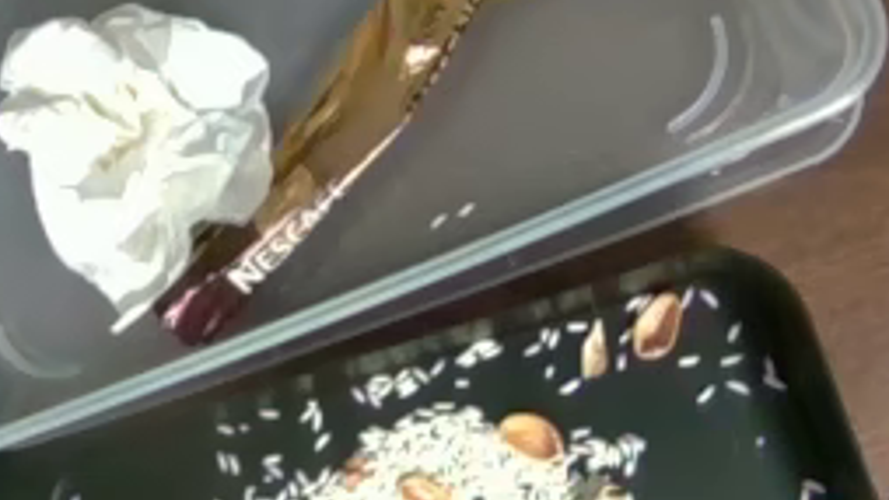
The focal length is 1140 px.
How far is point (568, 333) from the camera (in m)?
0.357
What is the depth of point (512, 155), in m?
0.367
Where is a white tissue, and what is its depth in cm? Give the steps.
Position in the image: (134, 113)
Edge pixels: (40, 205), (246, 42)
Size in pixels = sqrt((246 - 40)**2 + (205 - 42)**2) = 263 px
Real size ~ 8.3 cm
Depth = focal length * real size / size in pixels = 1140 * 8.3 / 263 = 36.0 cm
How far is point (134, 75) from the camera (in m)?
0.360
